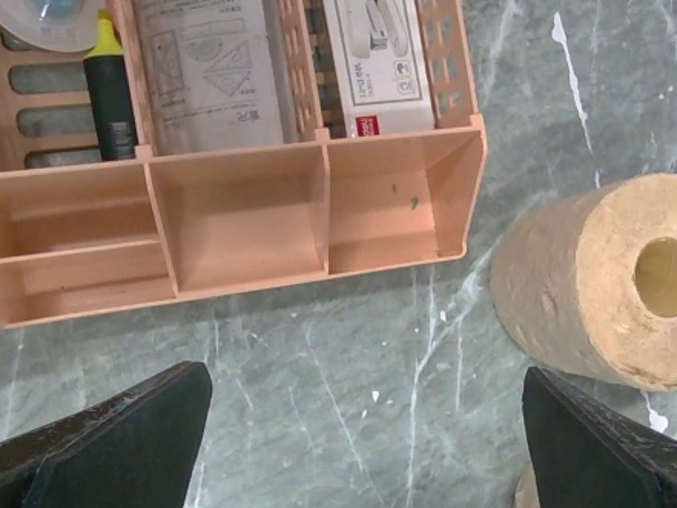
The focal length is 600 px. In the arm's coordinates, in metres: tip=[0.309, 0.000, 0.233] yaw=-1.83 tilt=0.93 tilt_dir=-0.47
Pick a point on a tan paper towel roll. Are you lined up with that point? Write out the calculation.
Tan paper towel roll: pixel (622, 283)
Where the gripper would land if lowered vertically: (298, 353)
Gap right in the picture ≈ 0.152 m
Gap up in the picture ≈ 0.037 m
Picture right, in the arm's axes = (cos(yaw), sin(yaw)) = (cos(-1.83), sin(-1.83)) = (-0.256, -0.967)
Picture up, in the arm's axes = (-sin(yaw), cos(yaw)) = (0.967, -0.256)
Move = gap right × picture right + gap up × picture up = 0.152 × (-0.256, -0.967) + 0.037 × (0.967, -0.256) = (-0.003, -0.156) m
Goal = tip + move = (0.309, 0.000) + (-0.003, -0.156) = (0.306, -0.156) m
Length of the move = √((-0.003)² + (-0.156)²) = 0.156 m
Lined up (within 0.02 m)? 0.156 ≥ 0.02, so no
